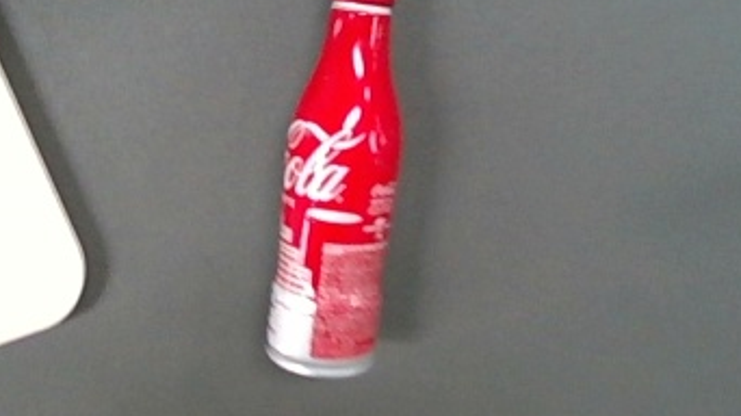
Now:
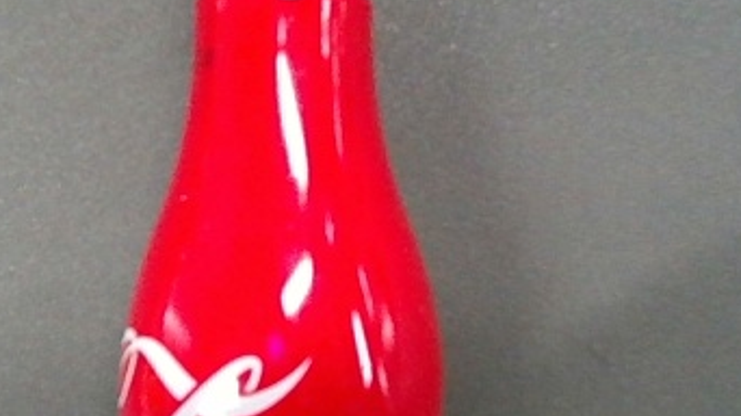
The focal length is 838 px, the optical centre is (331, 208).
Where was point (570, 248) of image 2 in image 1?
[458, 117]
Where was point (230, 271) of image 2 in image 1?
[330, 104]
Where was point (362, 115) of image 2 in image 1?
[378, 59]
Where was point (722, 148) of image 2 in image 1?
[522, 84]
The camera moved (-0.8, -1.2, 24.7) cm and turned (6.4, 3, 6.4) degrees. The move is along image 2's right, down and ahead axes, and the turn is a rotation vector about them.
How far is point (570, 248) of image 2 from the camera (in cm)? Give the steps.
Match in image 1: (458, 117)
Lens distortion: small
Corrected for the turn = (458, 117) rotated by (-6.4, -3, -6.4) degrees = (407, 200)
Parallax in x = 407 - 570 = -163 px
Pixels from centre = 407 - 331 = 76 px
Depth = (focal length × move right - pixels from centre × move ahead) / parallax = (838 × (-0.8) - 76 × 24.7) / (-163) = (-670.4 - 1877.2) / (-163) = -2547.6 / (-163) = 15.6 cm
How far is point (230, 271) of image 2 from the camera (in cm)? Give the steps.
Match in image 1: (330, 104)
Lens distortion: small
Corrected for the turn = (330, 104) rotated by (-6.4, -3, -6.4) degrees = (280, 201)
Parallax in y = 201 - 271 = -70 px
Pixels from centre = 201 - 208 = -7 px
Depth = (focal length × move down - pixels from centre × move ahead) / parallax = (838 × (-1.2) - (-7) × 24.7) / (-70) = (-1005.6 - (-172.9)) / (-70) = -832.7 / (-70) = 11.9 cm
